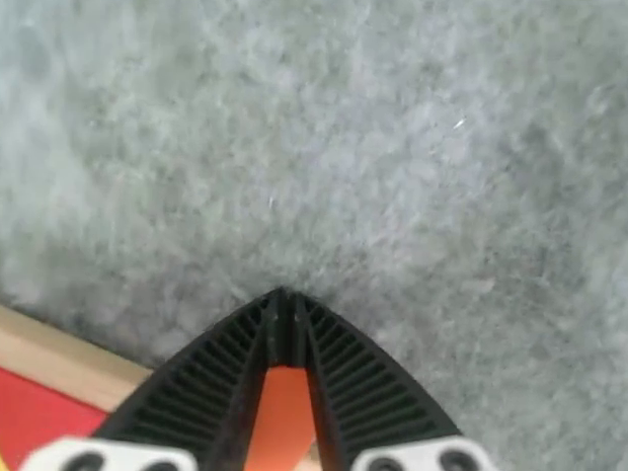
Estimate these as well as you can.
depth reading for the tray at (43, 345): 11.3 cm
pixel (408, 73) distance to camera: 10.5 cm
range to pixel (386, 221): 11.3 cm
